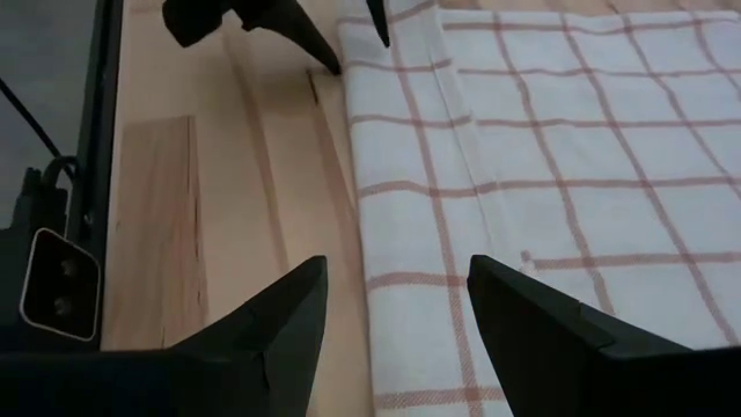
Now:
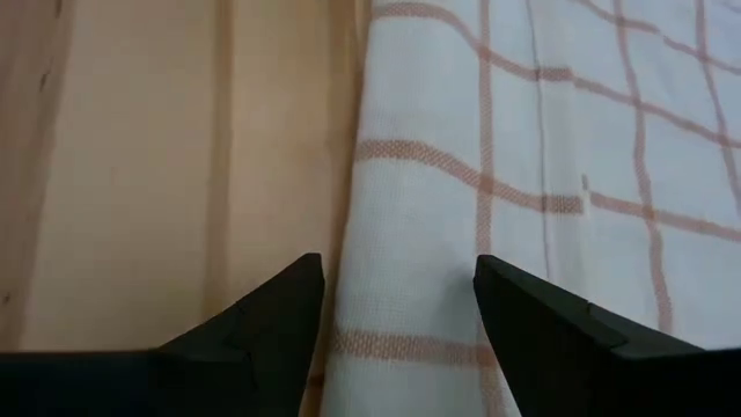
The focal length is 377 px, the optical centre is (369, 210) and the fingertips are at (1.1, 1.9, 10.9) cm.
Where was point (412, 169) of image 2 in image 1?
[397, 290]
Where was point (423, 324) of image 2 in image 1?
[423, 381]
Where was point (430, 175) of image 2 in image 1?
[410, 289]
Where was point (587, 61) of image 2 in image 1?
[513, 166]
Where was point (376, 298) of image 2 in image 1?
[392, 369]
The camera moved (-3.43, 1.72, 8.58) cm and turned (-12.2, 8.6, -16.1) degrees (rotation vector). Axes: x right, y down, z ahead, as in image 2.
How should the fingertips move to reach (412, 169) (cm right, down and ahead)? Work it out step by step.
Same point in image 1: (397, 290)
Lens distortion: small
Corrected for the turn = (397, 290) rotated by (12.2, -8.6, 16.1) degrees = (329, 206)
Disparity in x = 329 - 412 = -83 px
Pixels from centre = 329 - 369 = -40 px
Depth = (focal length × move right - pixels from centre × move ahead) / disparity = (377 × (-3.43) - (-40) × 8.58) / (-83) = (-1293.11 - (-343.2)) / (-83) = -949.91 / (-83) = 11.4 cm
Right of the camera = (x - centre x) × depth / focal length = (412 - 369) × 11.4 / 377 = 1.3 cm
Down from the camera = (y - centre y) × depth / focal length = (169 - 210) × 11.4 / 377 = -1.2 cm
Offset = (right, down, depth) - fingertips = (1.3, -1.2, 11.4) - (1.1, 1.9, 10.9) = (0.2, -3.1, 0.5) cm
Would closing now pinch that exact spot? no
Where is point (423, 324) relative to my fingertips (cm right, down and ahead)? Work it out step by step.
Same point in image 1: (423, 381)
Lens distortion: small
Corrected for the turn = (423, 381) rotated by (12.2, -8.6, 16.1) degrees = (330, 292)
Disparity in x = 330 - 423 = -93 px
Pixels from centre = 330 - 369 = -39 px
Depth = (focal length × move right - pixels from centre × move ahead) / disparity = (377 × (-3.43) - (-39) × 8.58) / (-93) = (-1293.11 - (-334.62)) / (-93) = -958.49 / (-93) = 10.3 cm
Right of the camera = (x - centre x) × depth / focal length = (423 - 369) × 10.3 / 377 = 1.5 cm
Down from the camera = (y - centre y) × depth / focal length = (324 - 210) × 10.3 / 377 = 3.1 cm
Offset = (right, down, depth) - fingertips = (1.5, 3.1, 10.3) - (1.1, 1.9, 10.9) = (0.4, 1.2, -0.6) cm
Would closing now pinch that exact spot? yes
